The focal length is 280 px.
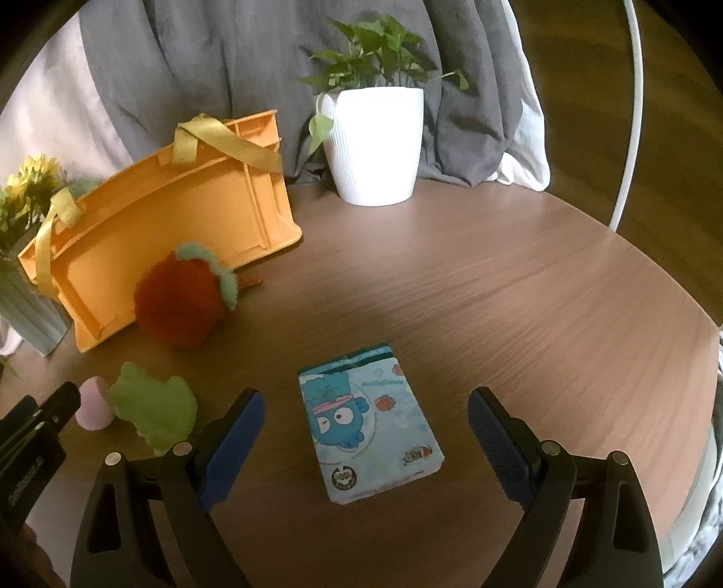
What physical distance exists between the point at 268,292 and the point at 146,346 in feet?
0.423

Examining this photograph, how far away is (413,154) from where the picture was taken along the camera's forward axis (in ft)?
1.005

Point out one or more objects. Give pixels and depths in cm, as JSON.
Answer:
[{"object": "frog", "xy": [153, 410], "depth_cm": 12.3}, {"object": "white potted plant", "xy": [375, 136], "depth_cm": 26.8}, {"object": "blue cartoon tissue pack", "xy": [366, 424], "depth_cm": 11.5}]

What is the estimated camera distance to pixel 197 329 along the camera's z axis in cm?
17.7

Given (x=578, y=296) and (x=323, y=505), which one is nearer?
(x=323, y=505)

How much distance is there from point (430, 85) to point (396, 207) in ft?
0.780

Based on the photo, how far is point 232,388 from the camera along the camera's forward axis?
163mm

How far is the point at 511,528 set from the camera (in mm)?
91

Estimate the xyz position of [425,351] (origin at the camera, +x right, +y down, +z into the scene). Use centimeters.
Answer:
(3.9, 2.7, 17.6)

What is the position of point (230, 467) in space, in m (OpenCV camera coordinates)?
(-0.043, 0.050, 0.071)

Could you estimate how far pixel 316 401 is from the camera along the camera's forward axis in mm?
126

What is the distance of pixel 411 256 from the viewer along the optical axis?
25.4 cm

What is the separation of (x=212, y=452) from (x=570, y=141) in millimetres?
534

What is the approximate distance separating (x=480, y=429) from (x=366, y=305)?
0.134 meters

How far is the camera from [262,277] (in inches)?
9.69

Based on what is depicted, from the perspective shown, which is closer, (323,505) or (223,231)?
(323,505)

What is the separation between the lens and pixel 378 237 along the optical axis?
282 mm

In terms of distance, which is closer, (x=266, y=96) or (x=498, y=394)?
(x=498, y=394)
